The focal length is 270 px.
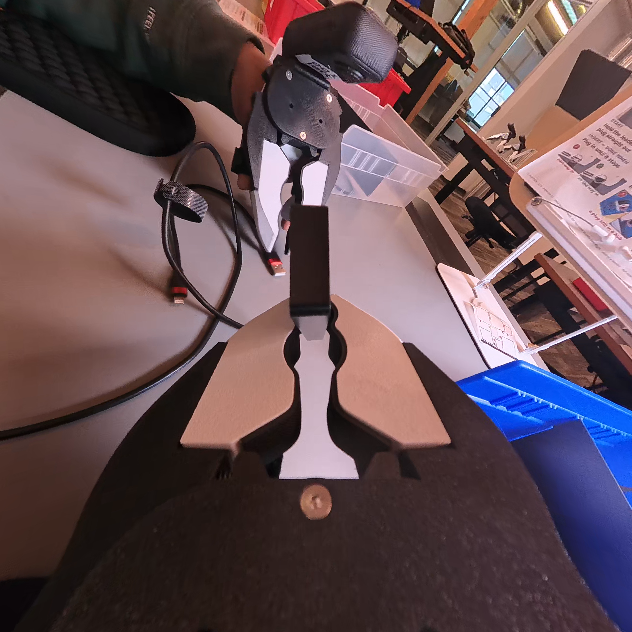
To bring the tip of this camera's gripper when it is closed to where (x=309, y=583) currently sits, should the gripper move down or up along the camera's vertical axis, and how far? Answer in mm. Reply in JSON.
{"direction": "down", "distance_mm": 49}

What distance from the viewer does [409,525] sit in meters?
0.047

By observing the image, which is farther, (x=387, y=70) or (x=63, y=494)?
(x=387, y=70)

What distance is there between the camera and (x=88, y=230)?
191mm

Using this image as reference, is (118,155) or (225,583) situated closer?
(225,583)

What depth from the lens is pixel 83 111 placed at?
0.759 feet

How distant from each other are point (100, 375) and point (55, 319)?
42mm

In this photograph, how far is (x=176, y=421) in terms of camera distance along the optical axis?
2.69 inches

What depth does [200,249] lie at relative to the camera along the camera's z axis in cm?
23.3

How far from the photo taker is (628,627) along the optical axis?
0.628 feet

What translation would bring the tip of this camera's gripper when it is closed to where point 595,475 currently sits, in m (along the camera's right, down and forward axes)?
(0.242, 0.146, 0.085)

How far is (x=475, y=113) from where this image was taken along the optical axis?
4.918m

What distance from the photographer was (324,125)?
0.792 feet

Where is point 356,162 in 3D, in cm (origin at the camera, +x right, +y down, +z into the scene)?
(5.9, -22.0, 37.9)

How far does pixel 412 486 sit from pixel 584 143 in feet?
1.699

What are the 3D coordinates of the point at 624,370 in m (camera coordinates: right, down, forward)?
(1.341, 0.236, 1.151)

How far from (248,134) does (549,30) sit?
22.387 ft

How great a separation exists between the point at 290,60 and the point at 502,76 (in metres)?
6.755

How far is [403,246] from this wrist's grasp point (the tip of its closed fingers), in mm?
366

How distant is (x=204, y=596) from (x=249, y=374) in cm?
4.9

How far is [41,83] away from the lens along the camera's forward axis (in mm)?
220

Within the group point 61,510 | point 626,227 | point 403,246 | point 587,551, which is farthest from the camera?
point 403,246

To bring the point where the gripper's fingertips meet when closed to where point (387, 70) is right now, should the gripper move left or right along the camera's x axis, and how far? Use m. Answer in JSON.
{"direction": "right", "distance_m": 0.047}

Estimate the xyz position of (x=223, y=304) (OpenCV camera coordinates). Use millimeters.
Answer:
(-73, -9, 210)

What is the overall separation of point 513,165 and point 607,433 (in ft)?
6.574

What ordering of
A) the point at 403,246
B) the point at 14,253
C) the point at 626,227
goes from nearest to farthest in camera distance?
the point at 14,253 → the point at 626,227 → the point at 403,246

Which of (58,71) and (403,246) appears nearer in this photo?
(58,71)
